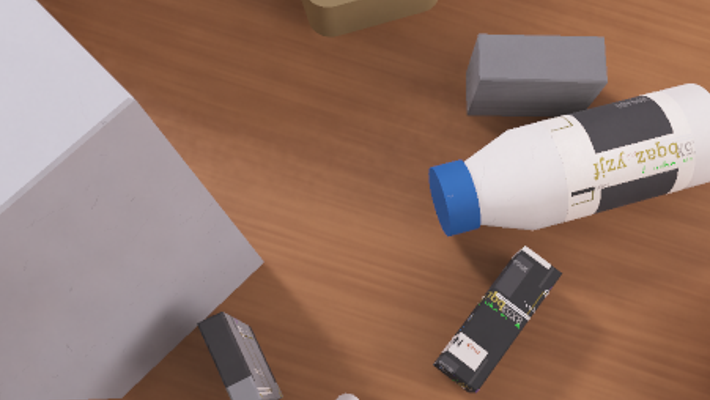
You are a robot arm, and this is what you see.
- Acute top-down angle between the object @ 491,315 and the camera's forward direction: 41 degrees
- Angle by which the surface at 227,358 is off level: 0 degrees
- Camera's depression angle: 74 degrees
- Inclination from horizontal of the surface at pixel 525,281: 0 degrees
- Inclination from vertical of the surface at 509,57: 90 degrees
